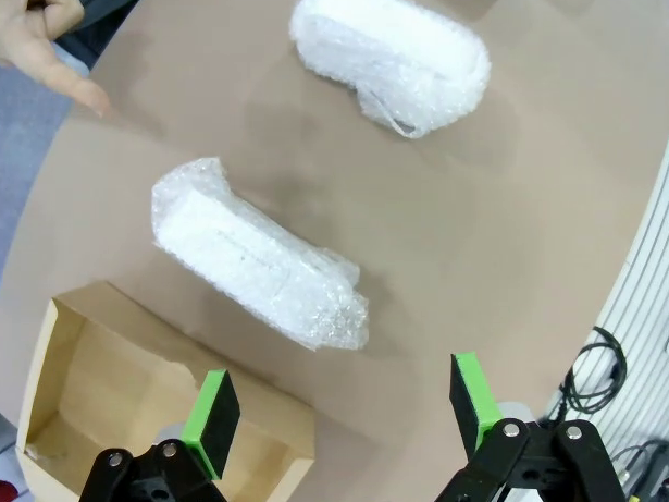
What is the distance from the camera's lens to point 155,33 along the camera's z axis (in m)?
0.32

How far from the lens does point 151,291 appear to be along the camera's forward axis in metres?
0.34

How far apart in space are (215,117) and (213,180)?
0.10m

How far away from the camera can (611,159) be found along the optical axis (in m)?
0.35

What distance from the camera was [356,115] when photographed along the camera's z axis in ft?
1.11

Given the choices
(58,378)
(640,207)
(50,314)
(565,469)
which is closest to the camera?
(565,469)

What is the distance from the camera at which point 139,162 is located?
33.2 centimetres

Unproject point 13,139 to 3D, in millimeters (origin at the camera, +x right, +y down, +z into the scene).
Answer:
(-1322, -467, 1199)

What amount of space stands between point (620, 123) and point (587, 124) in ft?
0.18

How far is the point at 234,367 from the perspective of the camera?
0.34 metres

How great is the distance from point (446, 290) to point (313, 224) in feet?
0.44

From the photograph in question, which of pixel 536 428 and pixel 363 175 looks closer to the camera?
pixel 536 428

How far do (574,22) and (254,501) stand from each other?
25.08 inches

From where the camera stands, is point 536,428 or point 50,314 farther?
point 50,314

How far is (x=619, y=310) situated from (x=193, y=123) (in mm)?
641

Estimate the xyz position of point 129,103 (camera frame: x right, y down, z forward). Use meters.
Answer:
(-0.196, -0.142, 0.327)

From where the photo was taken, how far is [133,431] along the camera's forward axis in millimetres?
350

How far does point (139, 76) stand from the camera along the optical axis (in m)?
0.33

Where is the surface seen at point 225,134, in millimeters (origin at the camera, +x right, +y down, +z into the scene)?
(-97, -104, 334)

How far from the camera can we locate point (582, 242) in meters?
0.36

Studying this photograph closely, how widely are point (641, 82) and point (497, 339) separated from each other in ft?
1.20

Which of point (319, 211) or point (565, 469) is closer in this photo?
point (565, 469)

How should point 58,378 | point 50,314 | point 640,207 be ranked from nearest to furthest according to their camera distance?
point 50,314, point 58,378, point 640,207
